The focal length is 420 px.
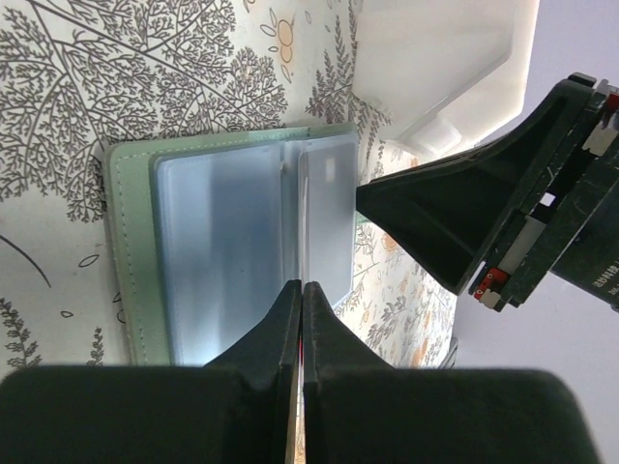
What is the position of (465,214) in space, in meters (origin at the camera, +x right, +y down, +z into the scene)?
(0.072, -0.008, 0.192)

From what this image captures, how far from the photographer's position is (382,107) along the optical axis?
0.221m

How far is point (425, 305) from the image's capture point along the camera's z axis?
0.475 meters

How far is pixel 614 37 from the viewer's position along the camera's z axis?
58.7 centimetres

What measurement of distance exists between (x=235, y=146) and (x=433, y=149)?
0.526ft

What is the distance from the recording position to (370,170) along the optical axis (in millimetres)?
274

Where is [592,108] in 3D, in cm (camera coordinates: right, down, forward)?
(9.8, -4.3, 14.2)

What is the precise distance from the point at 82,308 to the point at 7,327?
0.72 inches

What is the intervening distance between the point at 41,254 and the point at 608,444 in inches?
32.29

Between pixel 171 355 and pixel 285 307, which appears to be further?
pixel 171 355

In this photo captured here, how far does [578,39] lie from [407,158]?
1.563 feet

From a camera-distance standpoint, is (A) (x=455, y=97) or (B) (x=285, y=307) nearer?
(B) (x=285, y=307)

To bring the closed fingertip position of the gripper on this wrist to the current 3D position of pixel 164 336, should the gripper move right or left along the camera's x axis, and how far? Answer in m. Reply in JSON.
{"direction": "left", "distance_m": 0.044}

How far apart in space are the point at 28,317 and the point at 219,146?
7.5cm

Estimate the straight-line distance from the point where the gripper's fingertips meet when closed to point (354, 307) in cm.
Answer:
14.4

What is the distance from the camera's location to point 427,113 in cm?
20.5

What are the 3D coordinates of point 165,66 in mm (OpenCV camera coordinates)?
(-42, -49, 123)

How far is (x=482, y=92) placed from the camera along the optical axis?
28.7 centimetres

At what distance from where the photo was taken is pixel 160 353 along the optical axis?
0.131m

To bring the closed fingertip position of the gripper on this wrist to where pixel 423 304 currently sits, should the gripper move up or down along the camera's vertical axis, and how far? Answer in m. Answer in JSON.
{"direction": "down", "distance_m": 0.062}

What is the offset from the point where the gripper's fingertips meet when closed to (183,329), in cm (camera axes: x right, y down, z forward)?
(-3.9, 1.1, -1.5)

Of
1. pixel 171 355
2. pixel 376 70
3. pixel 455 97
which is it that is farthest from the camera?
pixel 376 70

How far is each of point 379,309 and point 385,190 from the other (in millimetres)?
144

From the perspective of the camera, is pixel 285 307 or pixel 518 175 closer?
pixel 285 307

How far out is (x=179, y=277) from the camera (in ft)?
0.425

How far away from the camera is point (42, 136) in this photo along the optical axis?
96 mm

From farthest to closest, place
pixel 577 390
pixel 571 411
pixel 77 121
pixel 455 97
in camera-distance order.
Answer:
pixel 577 390 → pixel 455 97 → pixel 77 121 → pixel 571 411
